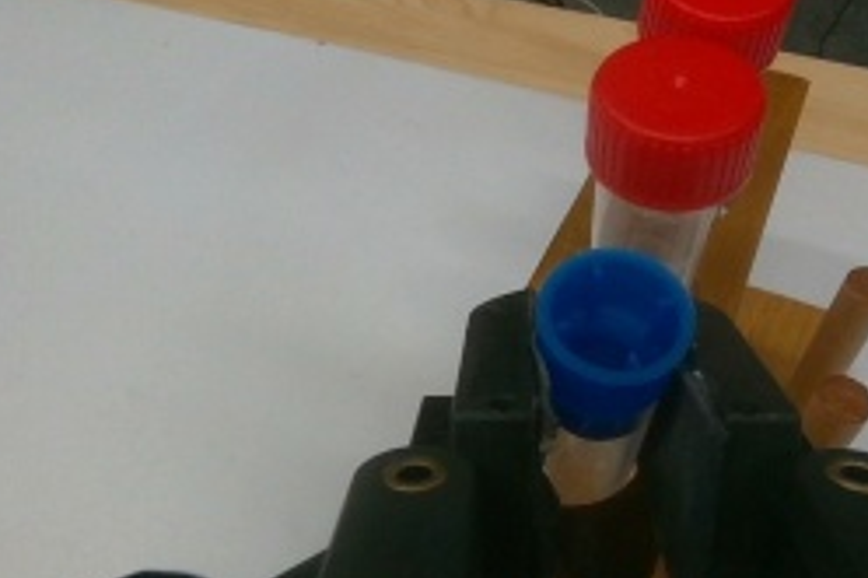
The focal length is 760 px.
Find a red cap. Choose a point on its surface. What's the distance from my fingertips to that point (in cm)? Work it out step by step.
Where the fingertips would meet: at (577, 362), depth ≈ 11.2 cm
Red cap: at (673, 89), depth ≈ 8.6 cm
Forward = object depth - fingertip depth = 8.6 - 11.2 = -2.6 cm
Right of the fingertips ≈ 0.9 cm
Down from the fingertips ≈ -3.3 cm
Total distance = sqrt(forward^2 + right^2 + down^2) = sqrt((-2.6)^2 + 0.9^2 + (-3.3)^2) = 4.3 cm
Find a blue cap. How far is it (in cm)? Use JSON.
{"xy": [617, 320], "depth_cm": 7.3}
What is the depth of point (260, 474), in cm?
20.4
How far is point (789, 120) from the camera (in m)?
0.16
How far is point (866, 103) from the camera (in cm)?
33.6
